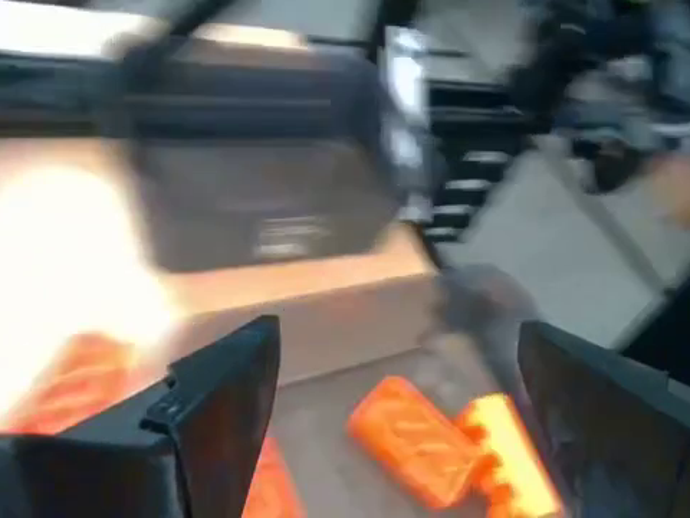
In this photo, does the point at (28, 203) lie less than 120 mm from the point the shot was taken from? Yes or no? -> no
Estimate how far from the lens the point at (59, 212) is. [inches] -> 12.0 in
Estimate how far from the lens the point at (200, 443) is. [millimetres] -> 65 mm
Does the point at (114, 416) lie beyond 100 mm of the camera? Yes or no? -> no
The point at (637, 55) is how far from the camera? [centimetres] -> 42.4 cm
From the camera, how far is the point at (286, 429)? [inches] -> 10.2 in
